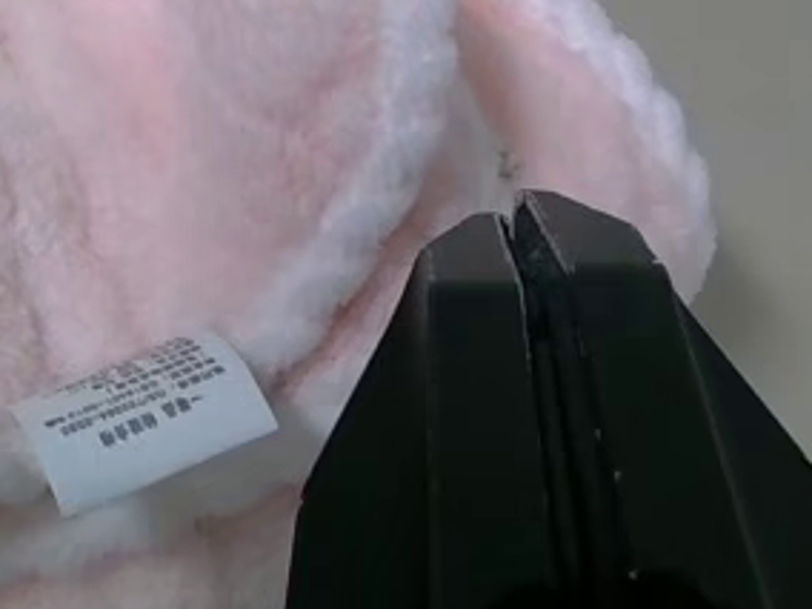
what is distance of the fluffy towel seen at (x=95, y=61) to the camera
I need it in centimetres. It's 17.2 cm away.
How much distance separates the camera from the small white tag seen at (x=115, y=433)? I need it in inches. It's roughly 4.4 in from the lens.
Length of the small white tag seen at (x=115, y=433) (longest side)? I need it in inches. Estimated 0.9 in.
